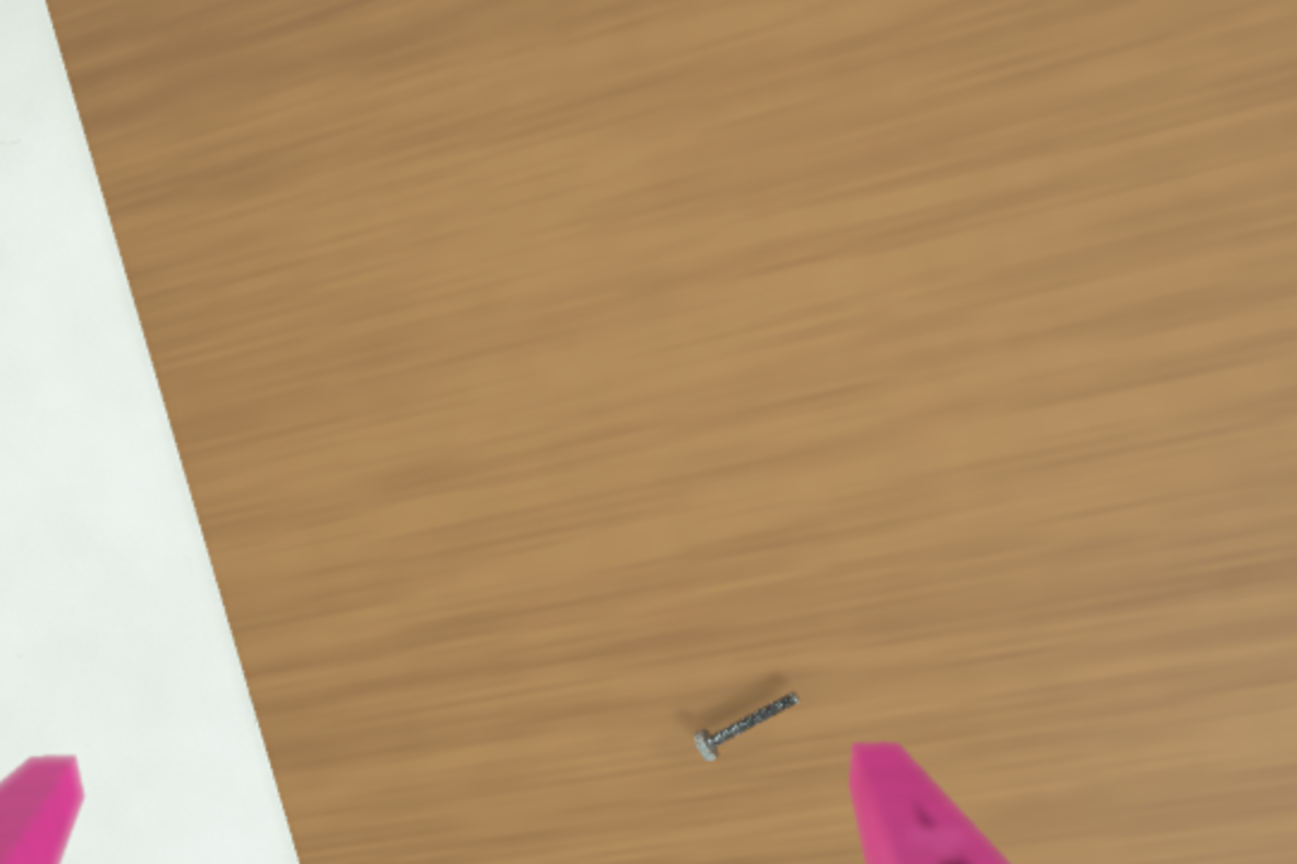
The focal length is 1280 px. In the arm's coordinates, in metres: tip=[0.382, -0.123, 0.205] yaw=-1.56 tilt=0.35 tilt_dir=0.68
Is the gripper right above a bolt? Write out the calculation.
Bolt: at (711, 740)
Spot straight below the gripper: (722, 368)
Offset right in the picture ≈ -0.002 m
Offset up in the picture ≈ -0.087 m
Picture right, in the arm's axes = (cos(yaw), sin(yaw)) = (cos(-1.56), sin(-1.56)) = (0.011, -1.000)
Picture up, in the arm's axes = (-sin(yaw), cos(yaw)) = (1.000, 0.011)
Move = offset right × picture right + offset up × picture up = -0.002 × (0.011, -1.000) + (-0.087) × (1.000, 0.011) = (-0.087, 0.001) m
Target = tip + move = (0.382, -0.123) + (-0.087, 0.001) = (0.295, -0.122) m
Length of the move = √((-0.087)² + 0.001²) = 0.087 m
Lined up (within 0.02 m)? 0.087 ≥ 0.02, so no
